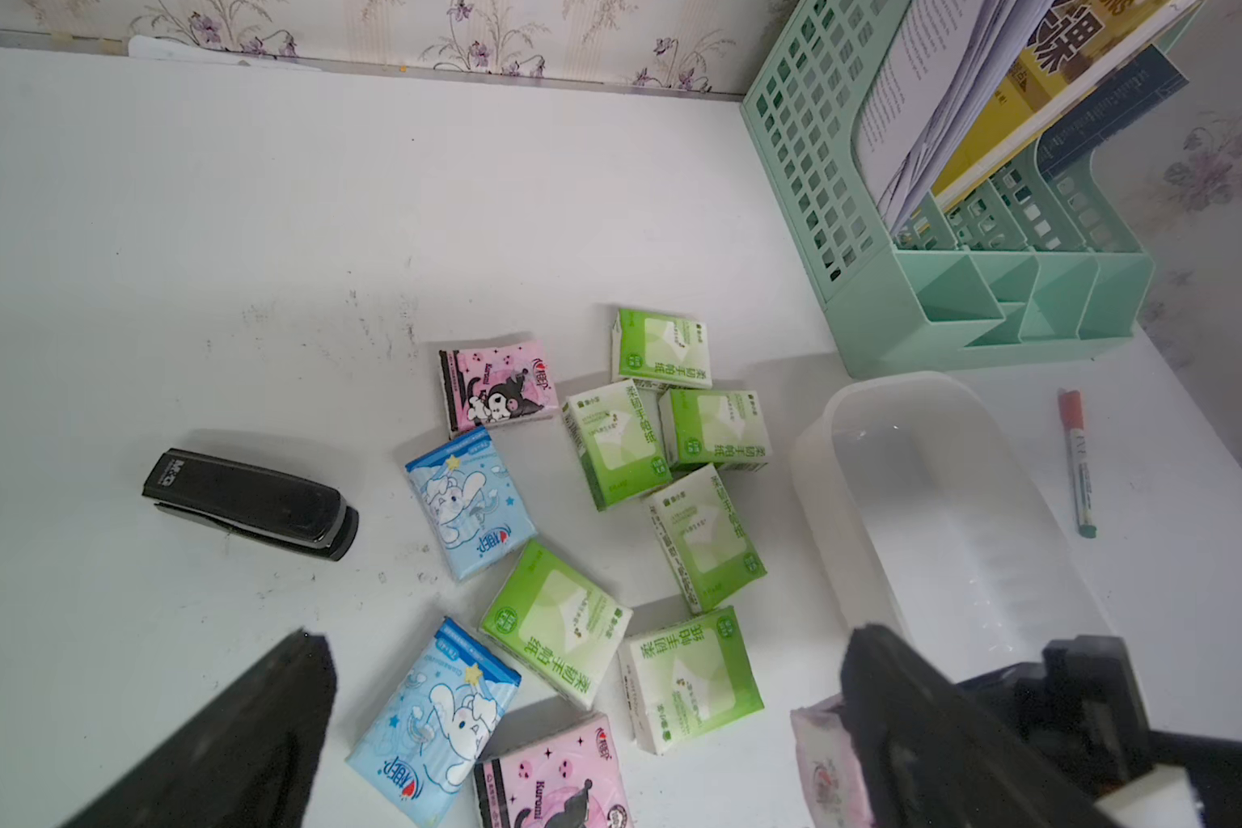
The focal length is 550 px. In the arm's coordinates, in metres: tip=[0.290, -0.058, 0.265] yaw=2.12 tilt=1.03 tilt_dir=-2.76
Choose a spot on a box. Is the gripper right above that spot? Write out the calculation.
Box: at (812, 487)
Spot straight below the gripper: (478, 678)
Error right in the picture ≈ 0.222 m
Error up in the picture ≈ 0.110 m
Picture right, in the arm's axes = (cos(yaw), sin(yaw)) = (cos(2.12), sin(2.12)) = (-0.522, 0.853)
Picture up, in the arm's axes = (-sin(yaw), cos(yaw)) = (-0.853, -0.522)
Move = error right × picture right + error up × picture up = 0.222 × (-0.522, 0.853) + 0.110 × (-0.853, -0.522) = (-0.210, 0.132) m
New position = tip + move = (0.290, -0.058) + (-0.210, 0.132) = (0.080, 0.074) m
Distance to move = √((-0.210)² + 0.132²) = 0.248 m
Lined up (within 0.02 m)? 0.248 ≥ 0.02, so no
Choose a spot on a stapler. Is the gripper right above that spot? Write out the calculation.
Stapler: at (251, 504)
Spot straight below the gripper: (478, 678)
Error right in the picture ≈ -0.127 m
Error up in the picture ≈ 0.074 m
Picture right, in the arm's axes = (cos(yaw), sin(yaw)) = (cos(2.12), sin(2.12)) = (-0.522, 0.853)
Picture up, in the arm's axes = (-sin(yaw), cos(yaw)) = (-0.853, -0.522)
Move = error right × picture right + error up × picture up = -0.127 × (-0.522, 0.853) + 0.074 × (-0.853, -0.522) = (0.003, -0.147) m
New position = tip + move = (0.290, -0.058) + (0.003, -0.147) = (0.293, -0.205) m
Distance to move = √(0.003² + (-0.147)²) = 0.147 m
Lined up (within 0.02 m)? 0.147 ≥ 0.02, so no
